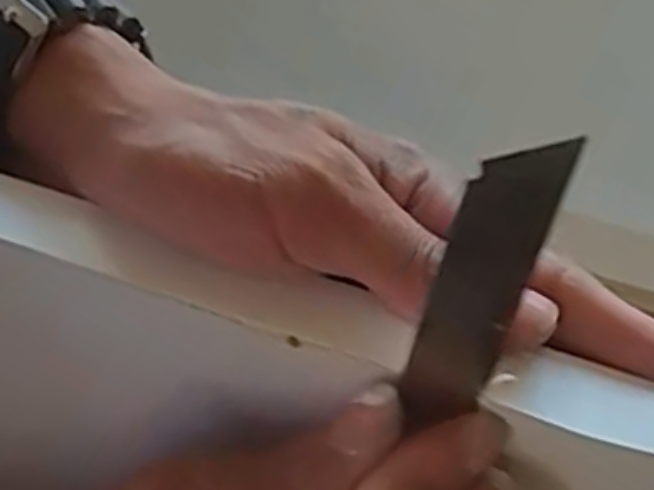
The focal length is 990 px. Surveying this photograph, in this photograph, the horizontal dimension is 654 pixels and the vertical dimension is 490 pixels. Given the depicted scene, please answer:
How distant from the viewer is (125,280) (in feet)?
0.709

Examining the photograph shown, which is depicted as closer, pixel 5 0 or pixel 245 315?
pixel 245 315

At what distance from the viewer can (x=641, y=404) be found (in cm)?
20.3

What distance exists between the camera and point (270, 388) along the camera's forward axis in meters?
0.223

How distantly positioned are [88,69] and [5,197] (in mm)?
35

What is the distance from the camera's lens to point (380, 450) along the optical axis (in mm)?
198

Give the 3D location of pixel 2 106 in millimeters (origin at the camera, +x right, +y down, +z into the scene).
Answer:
(-78, -33, 240)

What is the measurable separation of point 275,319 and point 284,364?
11 mm

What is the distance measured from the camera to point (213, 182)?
21.0cm

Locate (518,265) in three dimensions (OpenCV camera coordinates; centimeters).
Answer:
(3.5, 0.4, 18.2)

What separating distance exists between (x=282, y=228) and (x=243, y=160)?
0.055 ft

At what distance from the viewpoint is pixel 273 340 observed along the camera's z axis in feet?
0.694

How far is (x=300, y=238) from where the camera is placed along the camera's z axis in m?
0.207

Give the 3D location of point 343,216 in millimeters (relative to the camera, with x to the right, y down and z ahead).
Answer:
(3, -6, 205)

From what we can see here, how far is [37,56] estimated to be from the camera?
0.768 feet

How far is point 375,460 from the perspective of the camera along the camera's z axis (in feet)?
0.647

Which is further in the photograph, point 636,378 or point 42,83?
point 42,83

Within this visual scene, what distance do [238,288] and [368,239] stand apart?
30mm

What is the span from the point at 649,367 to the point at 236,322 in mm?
87

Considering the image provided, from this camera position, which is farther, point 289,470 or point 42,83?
point 42,83

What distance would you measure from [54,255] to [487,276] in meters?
0.096
